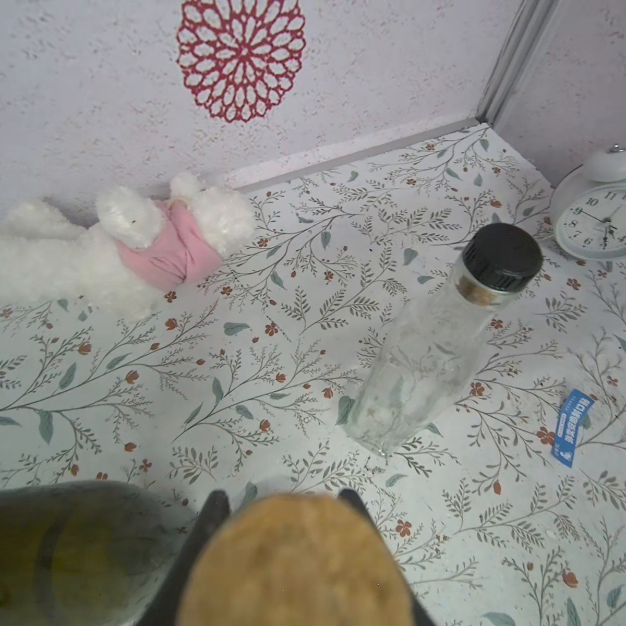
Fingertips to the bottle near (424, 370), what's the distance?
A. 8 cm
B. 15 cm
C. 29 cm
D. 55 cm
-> B.
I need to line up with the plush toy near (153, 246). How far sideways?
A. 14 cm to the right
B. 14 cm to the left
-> B.
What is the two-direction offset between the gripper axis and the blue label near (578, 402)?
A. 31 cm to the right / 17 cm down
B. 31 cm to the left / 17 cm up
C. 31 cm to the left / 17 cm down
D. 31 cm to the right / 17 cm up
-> A.
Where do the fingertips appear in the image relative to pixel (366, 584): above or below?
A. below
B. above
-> B.
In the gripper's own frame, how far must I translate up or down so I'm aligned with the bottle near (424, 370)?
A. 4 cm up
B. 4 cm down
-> B.
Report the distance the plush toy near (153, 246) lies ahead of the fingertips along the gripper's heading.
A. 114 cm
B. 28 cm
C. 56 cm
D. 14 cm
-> B.
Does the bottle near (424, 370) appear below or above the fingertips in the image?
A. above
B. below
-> A.
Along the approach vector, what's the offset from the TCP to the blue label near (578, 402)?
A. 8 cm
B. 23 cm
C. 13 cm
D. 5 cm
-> B.
